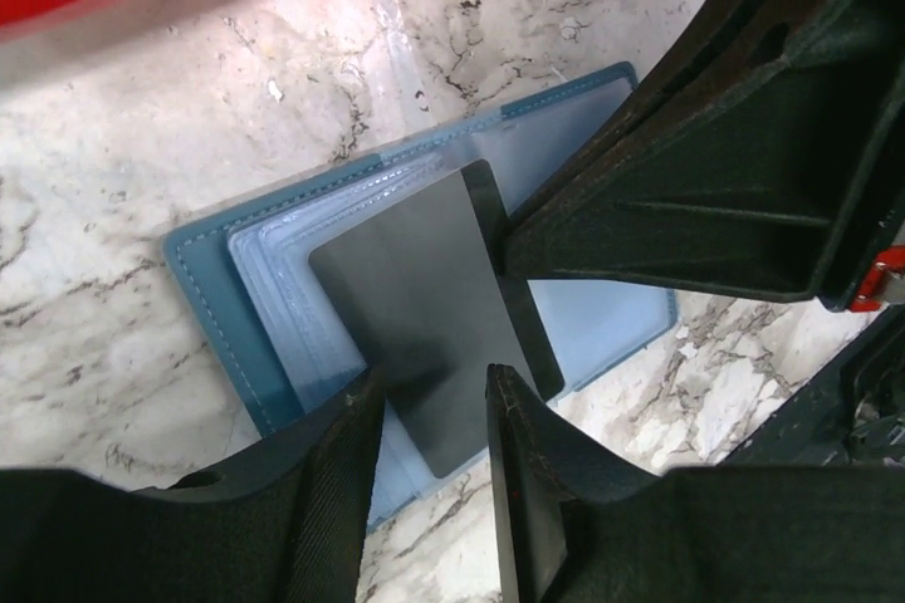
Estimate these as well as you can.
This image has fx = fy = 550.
How far should I advance the hand so its fingertips are level with the dark grey card?
Answer: 1.8 cm
The gripper needs to line up with the dark grey card; what side-to-side move does that take?
Answer: 0.1 cm to the right
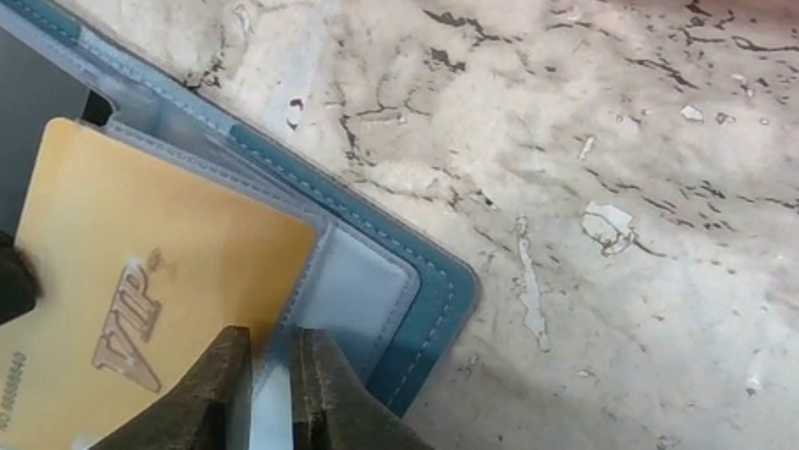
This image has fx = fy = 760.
How far should I advance the hand so its fingertips are level with the tan-gold credit card?
Answer: 1.6 cm
The gripper needs to line up with the blue card holder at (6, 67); what side-to-side move does that take?
[A] 6.4 cm to the right
[B] 6.4 cm to the left
Answer: B
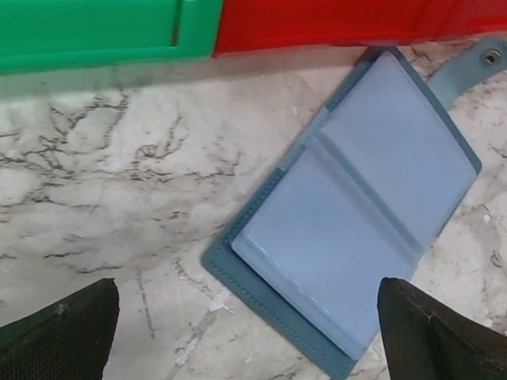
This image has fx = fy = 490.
How far should I advance the hand so its fingertips are level with the blue card holder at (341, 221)?
[A] 11.9 cm
[B] 5.3 cm
[C] 7.9 cm
Answer: C
The gripper needs to line up with the blue card holder; what side-to-side move does that take?
[A] 4.3 cm to the right
[B] 4.3 cm to the left
Answer: A
